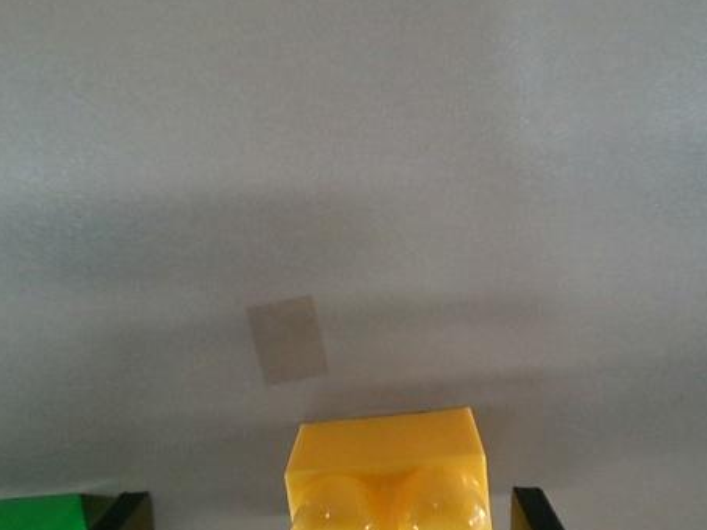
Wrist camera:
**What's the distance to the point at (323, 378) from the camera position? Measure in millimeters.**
219

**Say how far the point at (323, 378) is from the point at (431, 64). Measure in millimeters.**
115

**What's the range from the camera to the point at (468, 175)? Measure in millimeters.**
206

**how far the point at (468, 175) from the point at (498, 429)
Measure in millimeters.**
93

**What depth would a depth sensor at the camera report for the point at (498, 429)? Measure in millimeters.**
219

